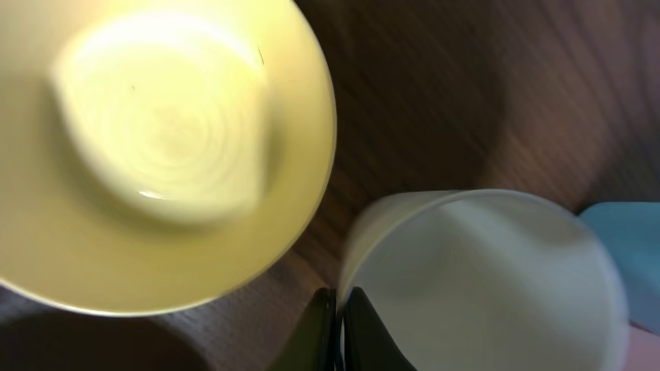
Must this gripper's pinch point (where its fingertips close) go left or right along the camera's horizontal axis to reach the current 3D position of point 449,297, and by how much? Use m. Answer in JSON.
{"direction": "right", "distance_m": 0.050}

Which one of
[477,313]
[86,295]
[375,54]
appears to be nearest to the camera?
[86,295]

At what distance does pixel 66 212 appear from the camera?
121mm

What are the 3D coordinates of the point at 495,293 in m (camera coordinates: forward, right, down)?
(0.133, 0.065, 0.043)

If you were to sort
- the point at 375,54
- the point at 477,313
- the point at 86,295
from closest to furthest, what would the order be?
the point at 86,295 → the point at 477,313 → the point at 375,54

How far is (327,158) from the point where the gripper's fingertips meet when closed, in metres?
0.047

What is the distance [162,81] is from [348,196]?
0.095 m

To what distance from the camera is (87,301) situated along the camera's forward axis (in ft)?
0.329

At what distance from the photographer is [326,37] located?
0.502 feet

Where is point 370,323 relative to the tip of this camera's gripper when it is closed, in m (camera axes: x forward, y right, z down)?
(-0.025, 0.009, -0.005)

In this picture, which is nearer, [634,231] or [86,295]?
[86,295]

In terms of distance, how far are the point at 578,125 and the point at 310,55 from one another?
17.0 centimetres

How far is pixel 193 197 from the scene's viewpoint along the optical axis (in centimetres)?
14.5

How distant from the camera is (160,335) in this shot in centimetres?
15.0

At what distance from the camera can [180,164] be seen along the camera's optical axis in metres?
0.142

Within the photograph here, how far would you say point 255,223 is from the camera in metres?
0.139

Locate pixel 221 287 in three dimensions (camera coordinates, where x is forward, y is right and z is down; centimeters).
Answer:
(11.1, -3.7, 3.3)

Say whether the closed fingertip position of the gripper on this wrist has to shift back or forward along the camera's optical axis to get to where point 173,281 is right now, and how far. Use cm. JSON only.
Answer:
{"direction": "forward", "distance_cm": 2.1}

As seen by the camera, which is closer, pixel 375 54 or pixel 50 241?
pixel 50 241

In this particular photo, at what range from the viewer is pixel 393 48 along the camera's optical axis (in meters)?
0.161

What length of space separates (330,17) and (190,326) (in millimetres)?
156

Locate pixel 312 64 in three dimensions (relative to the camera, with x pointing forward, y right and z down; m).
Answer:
(0.112, -0.007, -0.041)

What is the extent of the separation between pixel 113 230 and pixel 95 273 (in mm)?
24

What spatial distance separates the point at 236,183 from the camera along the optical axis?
148 mm

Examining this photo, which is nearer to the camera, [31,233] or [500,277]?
[31,233]

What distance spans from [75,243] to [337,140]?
0.110 metres

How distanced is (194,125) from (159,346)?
0.101 m
